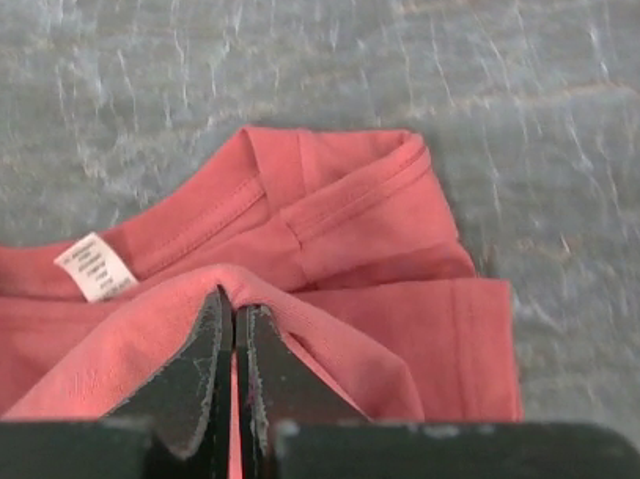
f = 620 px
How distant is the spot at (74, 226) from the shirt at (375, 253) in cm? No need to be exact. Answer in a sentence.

Between the shirt at (375, 253) and the spot at (74, 226), the distance is 15 centimeters.

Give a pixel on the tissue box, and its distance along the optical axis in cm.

I don't see any tissue box in this image.

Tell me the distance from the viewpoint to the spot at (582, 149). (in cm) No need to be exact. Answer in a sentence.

The range from the camera to the spot at (582, 149) is 27 centimeters.

